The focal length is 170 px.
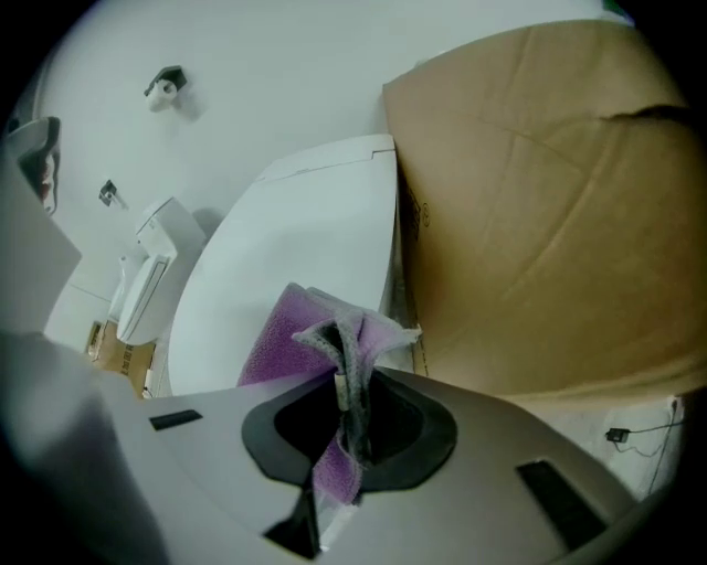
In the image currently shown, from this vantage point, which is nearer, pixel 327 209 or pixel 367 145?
pixel 327 209

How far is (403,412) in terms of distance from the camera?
2.49 inches

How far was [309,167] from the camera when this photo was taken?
1.133 feet

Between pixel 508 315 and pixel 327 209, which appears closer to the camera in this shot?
pixel 508 315

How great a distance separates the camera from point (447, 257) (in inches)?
6.29

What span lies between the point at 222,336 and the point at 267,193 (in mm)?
315

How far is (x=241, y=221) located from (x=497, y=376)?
443 millimetres

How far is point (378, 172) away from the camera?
261 mm

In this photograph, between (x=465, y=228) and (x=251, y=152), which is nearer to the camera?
(x=465, y=228)

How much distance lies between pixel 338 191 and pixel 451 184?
0.598 feet

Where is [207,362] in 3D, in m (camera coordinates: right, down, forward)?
(-0.184, 0.099, 0.157)

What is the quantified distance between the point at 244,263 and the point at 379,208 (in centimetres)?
21.1

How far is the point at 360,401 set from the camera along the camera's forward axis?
8.6 centimetres

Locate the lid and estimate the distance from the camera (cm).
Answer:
[277,265], 20.2 cm

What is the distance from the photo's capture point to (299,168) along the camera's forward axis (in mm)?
357

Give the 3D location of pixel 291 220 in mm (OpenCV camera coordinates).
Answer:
(-100, -101, 246)

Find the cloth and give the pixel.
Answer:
(288, 332)

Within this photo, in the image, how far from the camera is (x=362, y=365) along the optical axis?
9.2cm

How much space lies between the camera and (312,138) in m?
0.537
